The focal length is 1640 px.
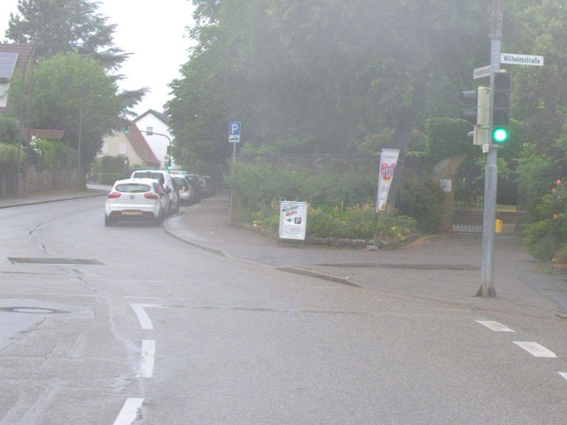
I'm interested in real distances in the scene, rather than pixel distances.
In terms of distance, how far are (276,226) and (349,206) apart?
2164mm

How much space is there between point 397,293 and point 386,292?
177 millimetres

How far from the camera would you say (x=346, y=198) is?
4591 cm

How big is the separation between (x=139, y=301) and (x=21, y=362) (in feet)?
23.2

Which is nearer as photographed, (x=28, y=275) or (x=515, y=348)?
(x=515, y=348)

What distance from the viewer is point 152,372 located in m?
13.1

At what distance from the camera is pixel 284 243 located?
38.6 m

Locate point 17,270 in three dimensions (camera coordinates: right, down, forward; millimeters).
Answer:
(-4271, 933, 26475)

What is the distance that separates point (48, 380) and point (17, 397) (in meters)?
0.98

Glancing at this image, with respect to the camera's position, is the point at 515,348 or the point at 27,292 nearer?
the point at 515,348

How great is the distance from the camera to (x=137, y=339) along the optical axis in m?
16.4

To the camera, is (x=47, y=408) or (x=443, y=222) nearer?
(x=47, y=408)

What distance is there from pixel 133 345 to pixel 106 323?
226cm

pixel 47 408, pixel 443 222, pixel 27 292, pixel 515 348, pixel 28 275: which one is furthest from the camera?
pixel 443 222

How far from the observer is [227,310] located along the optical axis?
19.8 meters

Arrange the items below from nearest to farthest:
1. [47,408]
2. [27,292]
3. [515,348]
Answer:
[47,408], [515,348], [27,292]

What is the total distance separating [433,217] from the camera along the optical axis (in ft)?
153

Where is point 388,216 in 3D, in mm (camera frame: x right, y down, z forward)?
(2607, 90, 40535)

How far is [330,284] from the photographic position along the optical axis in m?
26.3

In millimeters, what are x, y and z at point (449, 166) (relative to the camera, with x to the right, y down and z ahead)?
(4919, -1343, 48399)

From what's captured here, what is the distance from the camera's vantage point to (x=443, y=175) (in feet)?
158

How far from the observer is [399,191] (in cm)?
3939

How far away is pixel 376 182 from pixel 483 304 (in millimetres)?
23125
